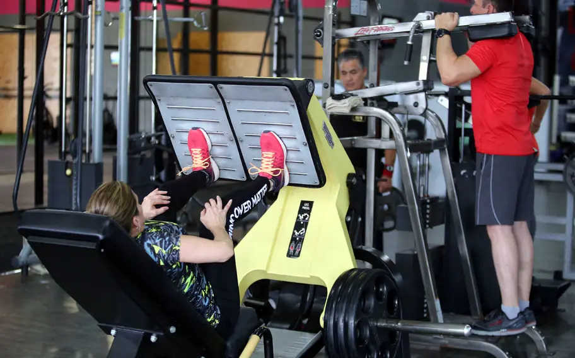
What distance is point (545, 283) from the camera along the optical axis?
418 cm

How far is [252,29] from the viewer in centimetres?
962

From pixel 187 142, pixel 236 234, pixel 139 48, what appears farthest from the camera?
pixel 139 48

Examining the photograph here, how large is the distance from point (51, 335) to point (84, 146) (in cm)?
207

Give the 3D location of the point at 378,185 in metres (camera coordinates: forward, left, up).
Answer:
(4.44, -0.55, -0.04)

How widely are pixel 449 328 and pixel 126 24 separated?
290 cm

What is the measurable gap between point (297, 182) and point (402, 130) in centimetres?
59

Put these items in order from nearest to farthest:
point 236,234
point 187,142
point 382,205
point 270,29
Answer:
point 187,142 → point 382,205 → point 236,234 → point 270,29

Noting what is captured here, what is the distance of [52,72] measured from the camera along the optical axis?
24.0ft

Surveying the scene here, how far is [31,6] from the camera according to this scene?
22.3 feet

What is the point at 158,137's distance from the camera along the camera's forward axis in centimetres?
668

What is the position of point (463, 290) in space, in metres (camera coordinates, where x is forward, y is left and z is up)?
(3.96, -0.96, -0.60)

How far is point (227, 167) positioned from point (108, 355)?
1022 millimetres

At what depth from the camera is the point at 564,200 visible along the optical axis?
832 cm

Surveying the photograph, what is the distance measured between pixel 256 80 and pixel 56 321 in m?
2.08

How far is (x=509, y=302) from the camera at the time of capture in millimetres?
3326

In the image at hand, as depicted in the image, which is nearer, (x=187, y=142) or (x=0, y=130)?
(x=187, y=142)

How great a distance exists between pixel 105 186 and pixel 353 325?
1018mm

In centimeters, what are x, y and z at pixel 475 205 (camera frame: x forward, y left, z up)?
(365, -94, -13)

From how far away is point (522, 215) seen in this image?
343 centimetres

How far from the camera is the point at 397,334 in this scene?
2889 millimetres

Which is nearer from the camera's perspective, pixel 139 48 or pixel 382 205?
pixel 382 205

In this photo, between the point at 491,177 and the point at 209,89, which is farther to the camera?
the point at 491,177
